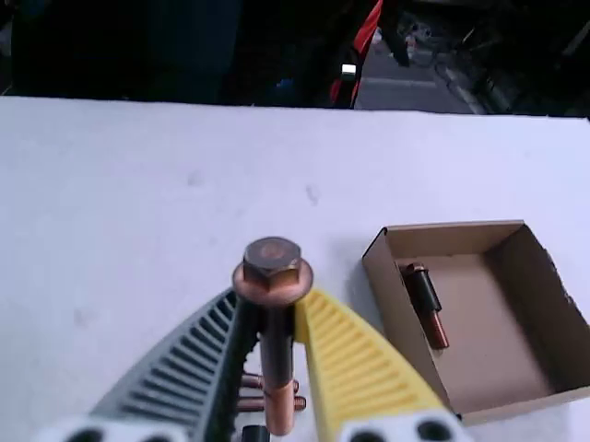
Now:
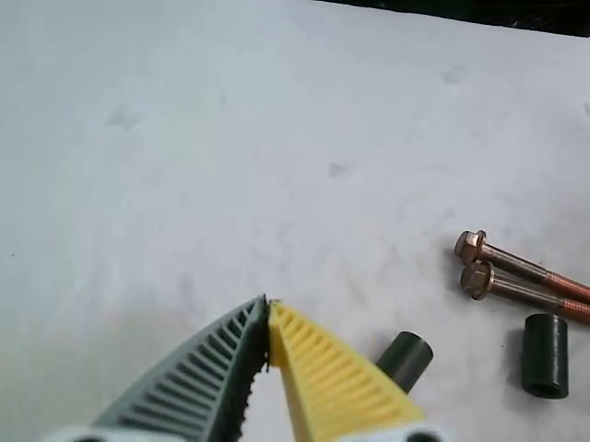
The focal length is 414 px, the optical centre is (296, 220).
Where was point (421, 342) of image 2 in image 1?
out of view
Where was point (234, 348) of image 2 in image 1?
on the gripper
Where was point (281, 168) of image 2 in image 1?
[23, 327]
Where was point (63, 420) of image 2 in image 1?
out of view
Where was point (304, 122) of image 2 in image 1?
[46, 262]
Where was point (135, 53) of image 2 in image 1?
out of view
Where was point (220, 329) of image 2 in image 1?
on the gripper
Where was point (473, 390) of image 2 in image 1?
out of view
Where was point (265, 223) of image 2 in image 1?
[9, 397]
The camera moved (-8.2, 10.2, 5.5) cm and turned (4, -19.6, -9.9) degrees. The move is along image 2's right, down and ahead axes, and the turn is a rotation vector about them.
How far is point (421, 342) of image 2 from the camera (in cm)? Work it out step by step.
Match in image 1: out of view, so can't triangulate
Depth by eye ≈ 18.4 cm
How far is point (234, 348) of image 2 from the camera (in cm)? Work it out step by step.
Match in image 1: it moves with the camera, so can't triangulate
Depth by eye ≈ 10.0 cm
